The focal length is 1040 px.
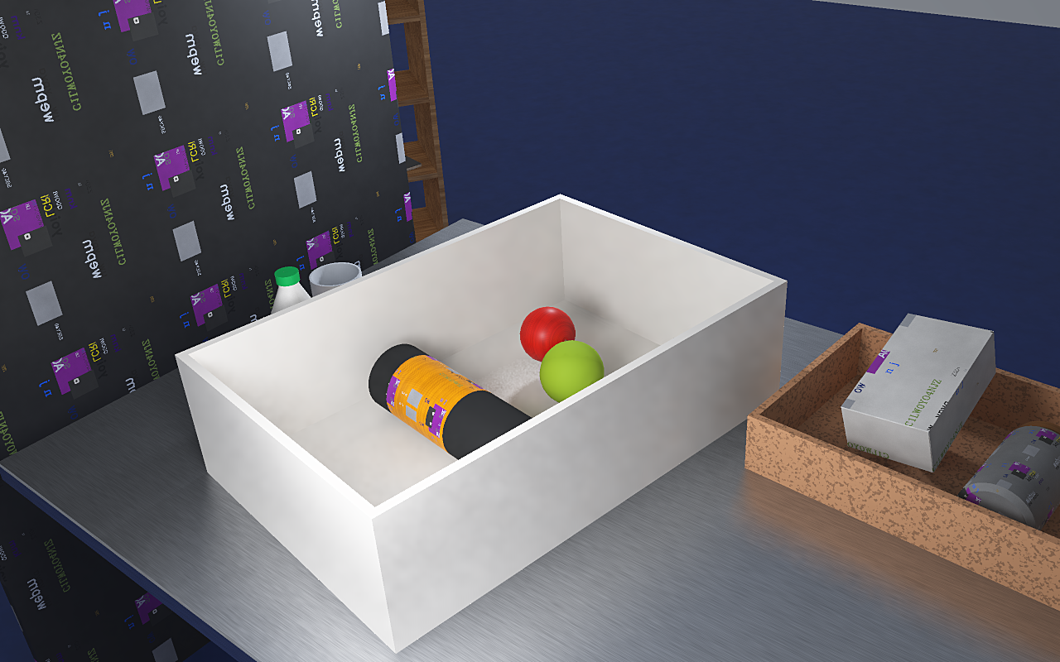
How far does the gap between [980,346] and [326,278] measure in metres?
0.901

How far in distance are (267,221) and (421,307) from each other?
1.504 feet

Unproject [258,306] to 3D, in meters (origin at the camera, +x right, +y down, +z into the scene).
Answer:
(-0.458, -0.041, 1.752)

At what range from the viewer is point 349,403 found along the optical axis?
4.484ft

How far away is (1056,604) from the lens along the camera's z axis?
0.997 metres

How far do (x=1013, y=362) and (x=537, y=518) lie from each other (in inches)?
72.62

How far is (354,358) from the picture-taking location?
1345 mm

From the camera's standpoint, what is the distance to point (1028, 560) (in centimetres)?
99.8

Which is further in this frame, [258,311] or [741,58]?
[741,58]

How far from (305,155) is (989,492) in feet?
3.874

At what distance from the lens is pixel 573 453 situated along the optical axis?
1079 mm

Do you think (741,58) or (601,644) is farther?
(741,58)

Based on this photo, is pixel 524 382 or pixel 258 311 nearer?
pixel 524 382

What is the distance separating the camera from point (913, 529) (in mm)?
1079

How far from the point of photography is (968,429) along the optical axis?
1.244 m

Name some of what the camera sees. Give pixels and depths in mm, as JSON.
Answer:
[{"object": "jar", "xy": [1021, 476], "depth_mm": 1044}, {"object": "box", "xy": [919, 390], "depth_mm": 1117}]

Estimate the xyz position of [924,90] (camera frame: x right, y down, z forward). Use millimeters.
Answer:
(1611, -982, 4236)

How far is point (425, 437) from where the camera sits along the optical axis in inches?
51.09
